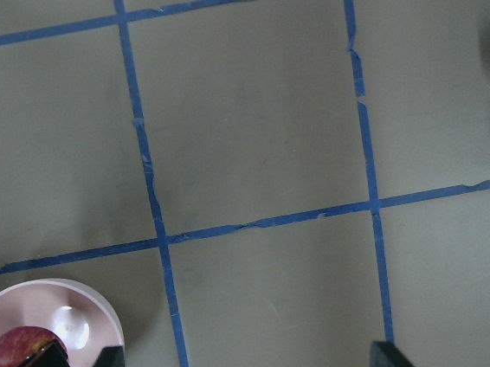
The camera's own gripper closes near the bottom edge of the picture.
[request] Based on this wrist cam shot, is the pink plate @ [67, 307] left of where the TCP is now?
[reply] Yes.
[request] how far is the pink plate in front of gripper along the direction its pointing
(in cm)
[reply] 27.5cm.
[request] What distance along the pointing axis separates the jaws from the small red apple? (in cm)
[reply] 19.8cm.
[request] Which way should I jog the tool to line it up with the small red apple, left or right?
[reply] Left.
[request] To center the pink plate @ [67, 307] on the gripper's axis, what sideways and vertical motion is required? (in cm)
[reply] Left 17.5cm / down 7.8cm.
